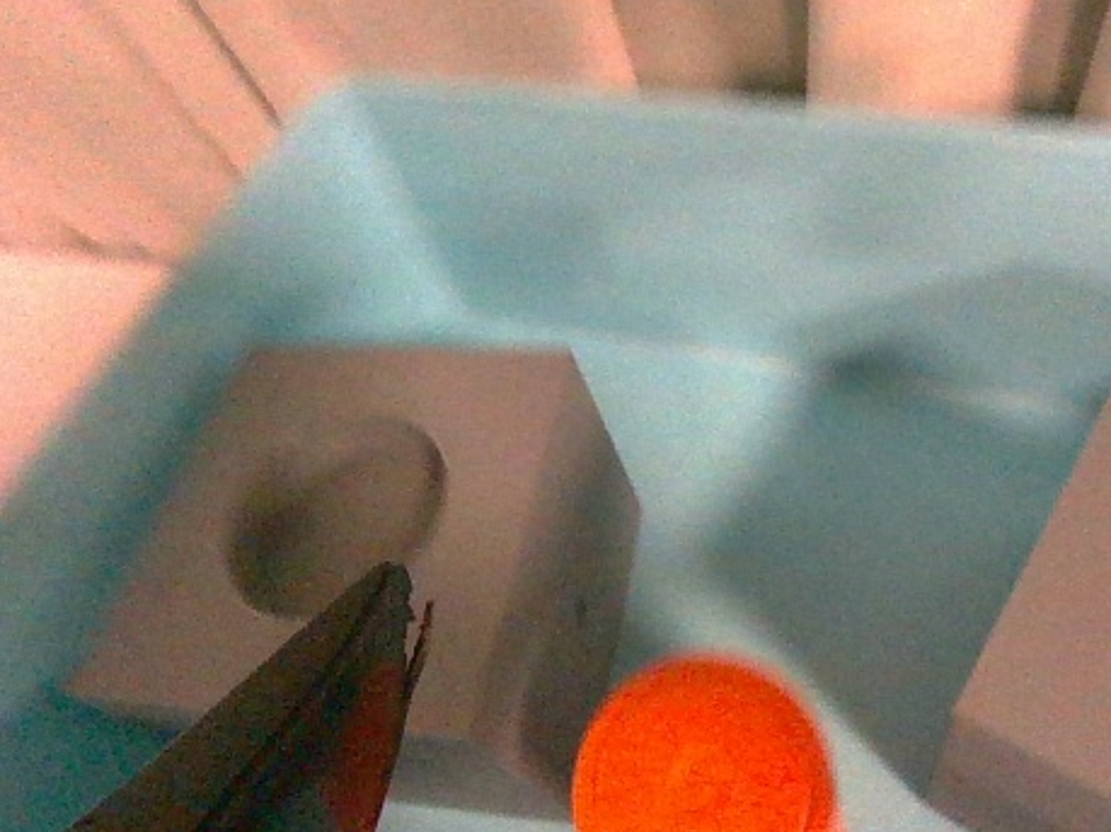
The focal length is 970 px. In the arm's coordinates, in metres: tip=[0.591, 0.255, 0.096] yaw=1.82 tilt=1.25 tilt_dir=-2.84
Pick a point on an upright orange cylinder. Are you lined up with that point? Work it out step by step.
Upright orange cylinder: at (707, 792)
Where the gripper would land, going straight down: (801, 793)
Gap right in the image ≈ -0.015 m
Gap up in the image ≈ 0.001 m
Image right, in the arm's axes = (cos(yaw), sin(yaw)) = (cos(1.82), sin(1.82)) = (-0.247, 0.969)
Image up, in the arm's axes = (-sin(yaw), cos(yaw)) = (-0.969, -0.247)
Move = gap right × image right + gap up × image up = -0.015 × (-0.247, 0.969) + 0.001 × (-0.969, -0.247) = (0.003, -0.015) m
New position = tip + move = (0.591, 0.255) + (0.003, -0.015) = (0.594, 0.240) m
Length of the move = √(0.003² + (-0.015)²) = 0.015 m
Lined up (within 0.02 m)? 0.015 < 0.02, so yes
